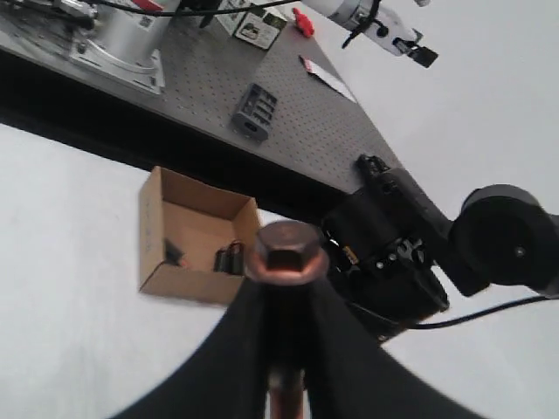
Of the copper bolt at x=286, y=253 and the open box at x=196, y=240, the one in front from the camera's view is the copper bolt.
Relative to the camera, the spot at x=204, y=78 sits at a depth of 0.790 m.
From the lens, the spot at x=106, y=38 is about 0.598 m away.
